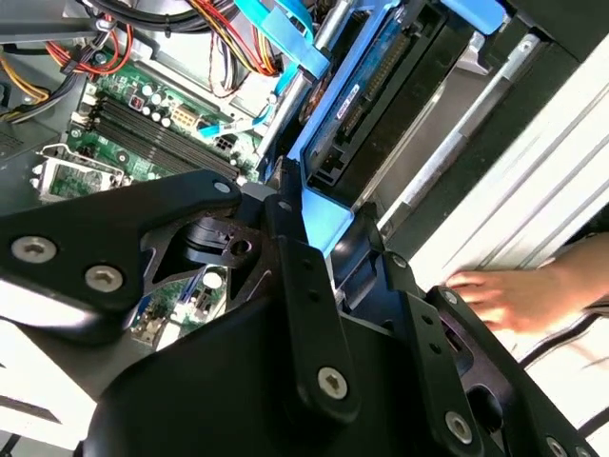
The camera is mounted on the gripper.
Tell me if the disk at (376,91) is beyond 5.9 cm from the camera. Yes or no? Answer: Yes.
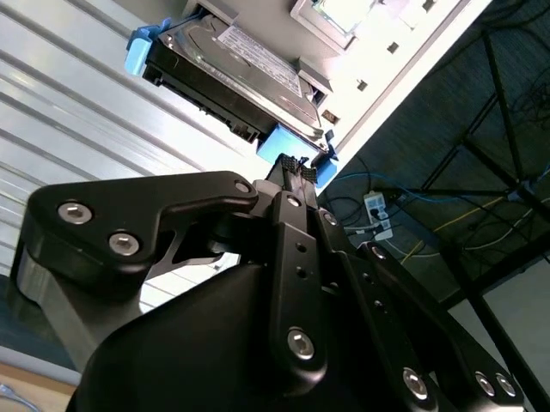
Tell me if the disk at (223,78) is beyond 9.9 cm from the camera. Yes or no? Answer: Yes.
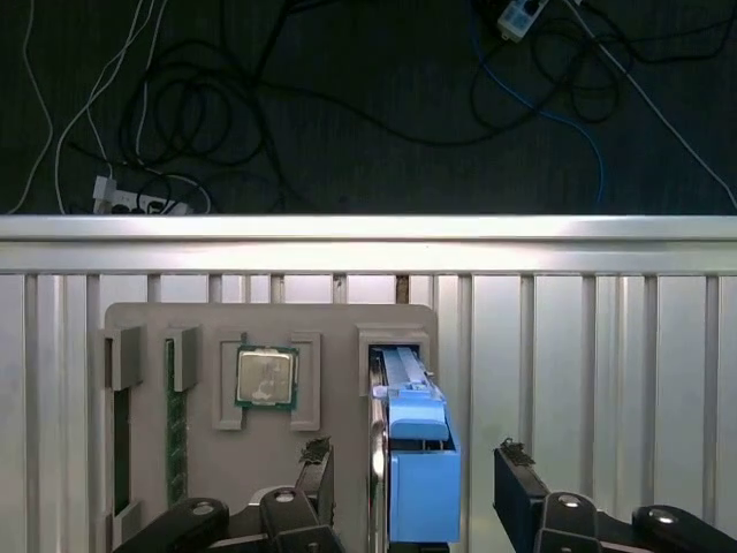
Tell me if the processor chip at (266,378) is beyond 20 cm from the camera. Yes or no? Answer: Yes.
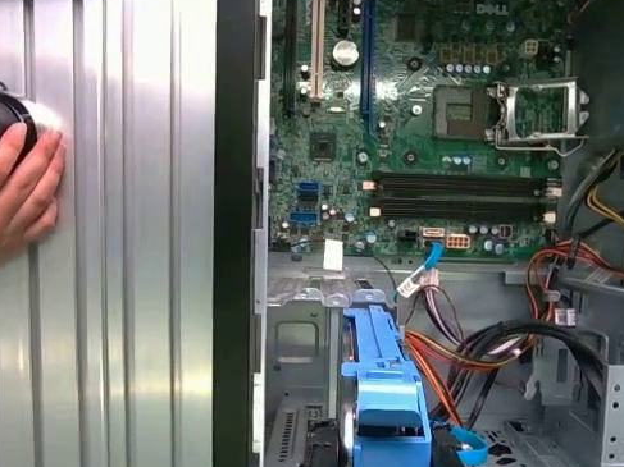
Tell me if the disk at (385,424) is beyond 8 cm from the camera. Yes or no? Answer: Yes.
